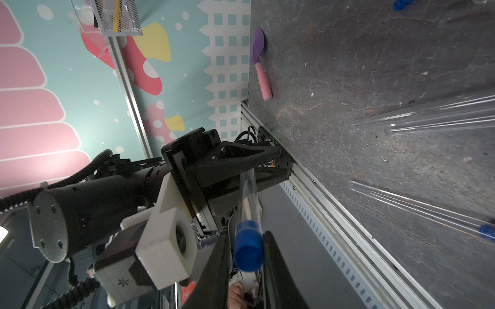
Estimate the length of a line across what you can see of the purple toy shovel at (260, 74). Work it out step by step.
Actual size ≈ 20.7 cm
Edge pixels: (255, 28), (264, 100)
Size in pixels = √((264 - 255)² + (100 - 28)²) = 73 px
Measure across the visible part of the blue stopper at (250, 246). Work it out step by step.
Actual size ≈ 1.4 cm
Edge pixels: (233, 246), (262, 246)
Size in pixels = 262 - 233 = 29 px
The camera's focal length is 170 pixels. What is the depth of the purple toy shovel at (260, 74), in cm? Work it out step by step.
Depth = focal length · actual size / size in pixels = 170 · 20.7 / 73 = 48.2 cm
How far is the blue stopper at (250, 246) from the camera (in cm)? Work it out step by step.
Depth = focal length · actual size / size in pixels = 170 · 1.4 / 29 = 8.2 cm
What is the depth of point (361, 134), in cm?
26.6
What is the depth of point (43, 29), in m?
0.467
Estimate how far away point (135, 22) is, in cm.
42.7
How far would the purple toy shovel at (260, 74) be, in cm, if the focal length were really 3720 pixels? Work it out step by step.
Depth = focal length · actual size / size in pixels = 3720 · 20.7 / 73 = 1054.8 cm
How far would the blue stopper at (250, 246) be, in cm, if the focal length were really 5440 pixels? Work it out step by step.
Depth = focal length · actual size / size in pixels = 5440 · 1.4 / 29 = 262.6 cm
